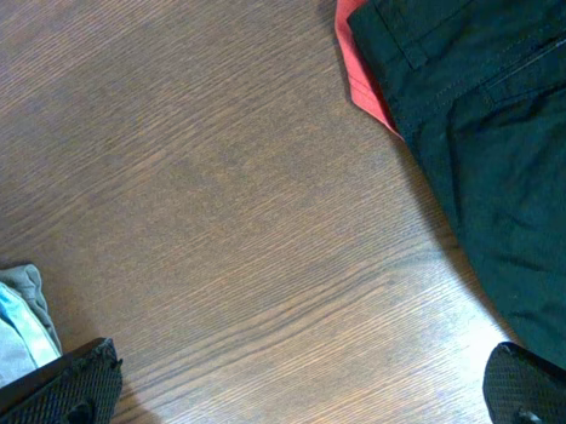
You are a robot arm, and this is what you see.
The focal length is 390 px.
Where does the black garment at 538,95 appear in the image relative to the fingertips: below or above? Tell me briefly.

In the image, the black garment at 538,95 is above the fingertips.

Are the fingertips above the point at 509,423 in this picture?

Yes.

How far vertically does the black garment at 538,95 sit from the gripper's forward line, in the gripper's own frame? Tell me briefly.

That's 3.7 centimetres up, gripper frame.

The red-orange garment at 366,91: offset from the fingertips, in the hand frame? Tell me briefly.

4.7 centimetres right, 3.4 centimetres up and 23.4 centimetres forward, relative to the hand.

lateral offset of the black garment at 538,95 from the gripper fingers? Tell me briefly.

Approximately 15.5 centimetres right.

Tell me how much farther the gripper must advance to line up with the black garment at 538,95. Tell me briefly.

The black garment at 538,95 is 19.7 centimetres ahead.

